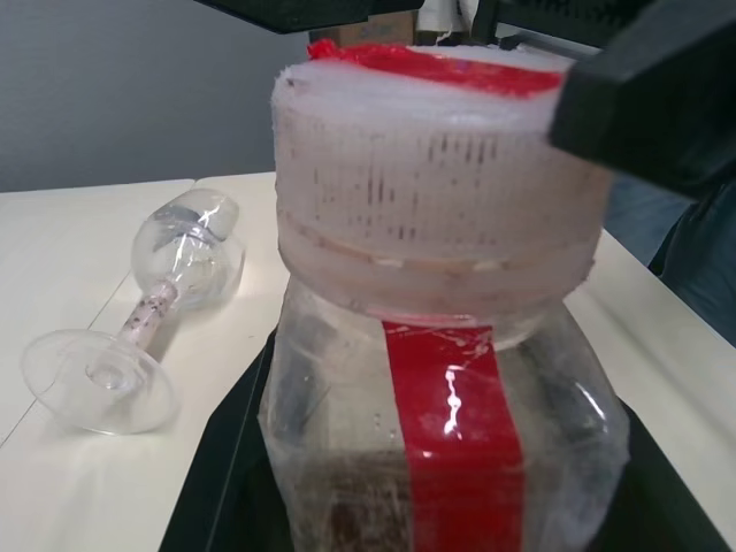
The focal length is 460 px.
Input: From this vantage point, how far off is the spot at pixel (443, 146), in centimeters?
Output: It's 5.9 centimeters away.
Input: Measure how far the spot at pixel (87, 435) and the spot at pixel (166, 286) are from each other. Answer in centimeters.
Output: That's roughly 9.4 centimeters.
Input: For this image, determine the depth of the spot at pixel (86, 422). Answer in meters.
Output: It's roughly 0.227 meters from the lens.
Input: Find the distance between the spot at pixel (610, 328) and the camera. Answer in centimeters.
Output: The spot at pixel (610, 328) sits about 28.2 centimeters away.
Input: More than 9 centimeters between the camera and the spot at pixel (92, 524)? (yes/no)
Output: yes
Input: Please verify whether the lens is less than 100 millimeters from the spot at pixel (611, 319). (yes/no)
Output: no
